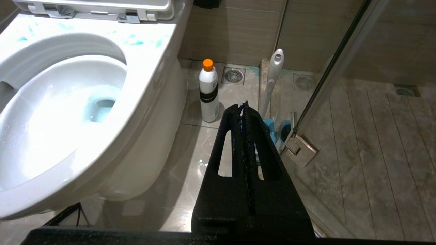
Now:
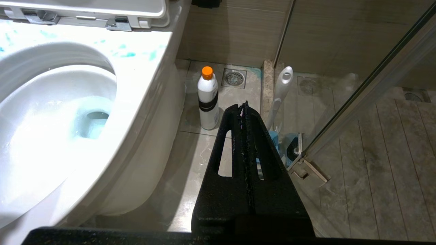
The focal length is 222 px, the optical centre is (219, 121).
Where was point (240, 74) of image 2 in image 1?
[239, 72]
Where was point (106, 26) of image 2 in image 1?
[117, 19]
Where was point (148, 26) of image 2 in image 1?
[154, 18]
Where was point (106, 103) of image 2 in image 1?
[115, 92]
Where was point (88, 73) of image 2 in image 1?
[99, 62]
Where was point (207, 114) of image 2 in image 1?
[208, 106]
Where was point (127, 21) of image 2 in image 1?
[136, 14]
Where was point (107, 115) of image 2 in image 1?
[114, 102]
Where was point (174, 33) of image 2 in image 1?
[178, 26]
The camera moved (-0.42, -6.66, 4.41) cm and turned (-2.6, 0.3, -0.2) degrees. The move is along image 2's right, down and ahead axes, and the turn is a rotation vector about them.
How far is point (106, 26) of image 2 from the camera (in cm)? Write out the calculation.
Same point in image 1: (117, 19)
Lens distortion: small
With the camera's turn undone = (117, 19) rotated by (2.6, -0.3, 0.2) degrees = (114, 6)
Disparity in y = 6 - 26 = -20 px
Pixels from centre = 6 - 121 = -115 px
Depth = (focal length * move down - pixels from centre * move ahead) / disparity = (222 * (-6.66) - (-115) * 4.41) / (-20) = (-1478.52 - (-507.15)) / (-20) = -971.37 / (-20) = 48.6 cm
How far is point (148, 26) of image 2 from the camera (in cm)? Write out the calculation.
Same point in image 1: (154, 18)
Lens distortion: small
With the camera's turn undone = (154, 18) rotated by (2.6, -0.3, 0.2) degrees = (152, 5)
Disparity in y = 5 - 26 = -21 px
Pixels from centre = 5 - 121 = -116 px
Depth = (focal length * move down - pixels from centre * move ahead) / disparity = (222 * (-6.66) - (-116) * 4.41) / (-21) = (-1478.52 - (-511.56)) / (-21) = -966.96 / (-21) = 46.0 cm
